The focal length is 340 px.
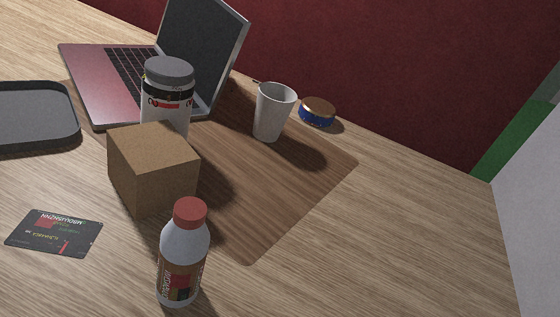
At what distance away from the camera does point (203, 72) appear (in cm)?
68.6

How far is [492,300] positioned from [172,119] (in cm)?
55.0

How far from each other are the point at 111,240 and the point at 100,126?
0.738ft

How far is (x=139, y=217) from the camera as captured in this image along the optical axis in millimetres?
448

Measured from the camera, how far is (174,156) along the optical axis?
443 millimetres

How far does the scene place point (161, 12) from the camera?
110.8 cm

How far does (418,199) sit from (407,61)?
42.2 centimetres

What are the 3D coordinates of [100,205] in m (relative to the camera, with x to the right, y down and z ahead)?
(-0.237, 0.062, 0.454)

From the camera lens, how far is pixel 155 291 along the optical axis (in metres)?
0.38

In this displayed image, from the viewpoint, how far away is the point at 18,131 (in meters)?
0.51

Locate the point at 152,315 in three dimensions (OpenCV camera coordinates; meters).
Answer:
(-0.136, 0.166, 0.364)

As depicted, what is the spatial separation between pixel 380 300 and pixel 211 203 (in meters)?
0.27

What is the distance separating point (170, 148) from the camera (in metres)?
0.45

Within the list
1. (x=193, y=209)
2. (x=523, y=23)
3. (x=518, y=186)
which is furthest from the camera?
(x=523, y=23)

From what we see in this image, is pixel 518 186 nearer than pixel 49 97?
No

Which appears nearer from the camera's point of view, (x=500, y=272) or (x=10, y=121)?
(x=10, y=121)

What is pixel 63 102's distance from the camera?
593 mm

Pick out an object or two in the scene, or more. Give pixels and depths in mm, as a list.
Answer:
- cup [272, 110]: 616 mm
- box [151, 166]: 417 mm
- can [317, 111]: 752 mm
- laptop [178, 35]: 757 mm
